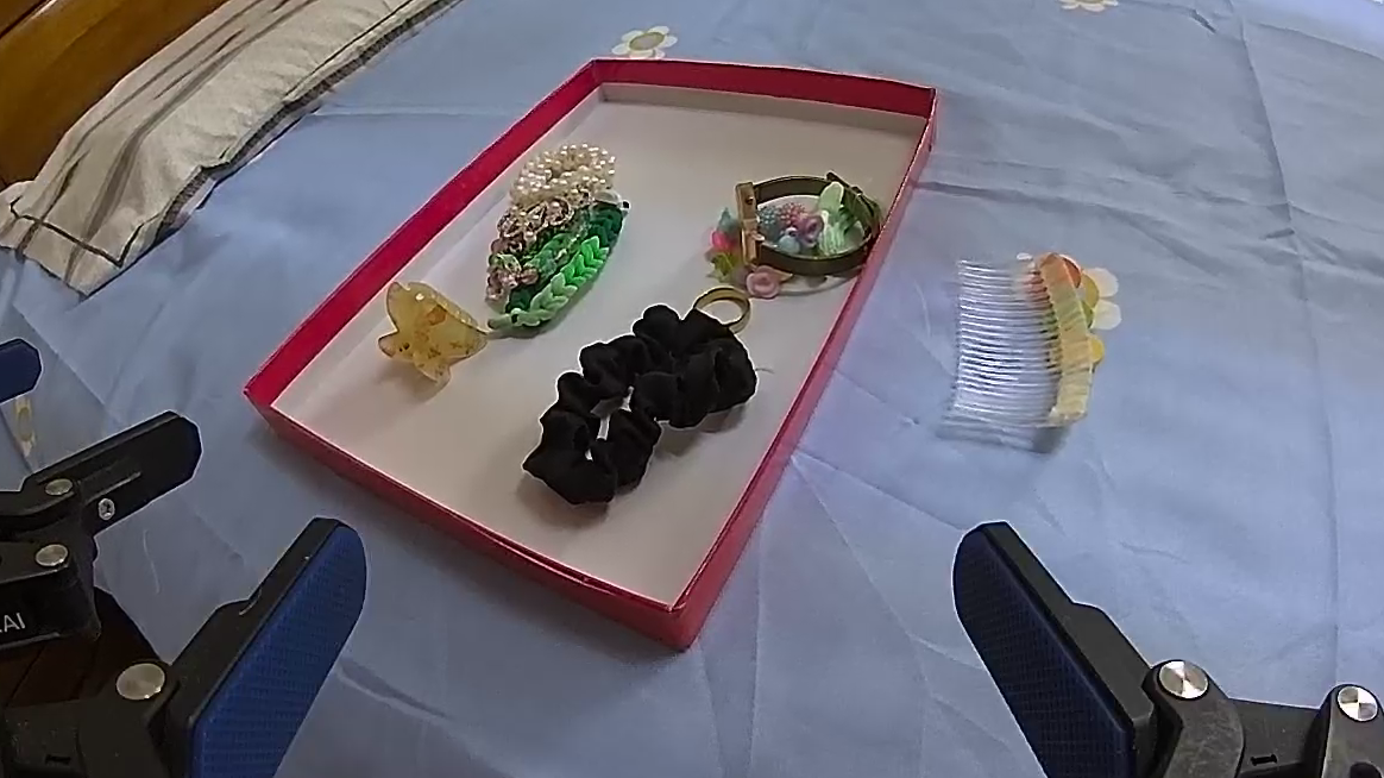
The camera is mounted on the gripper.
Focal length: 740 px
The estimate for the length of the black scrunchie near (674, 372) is 87 millimetres.
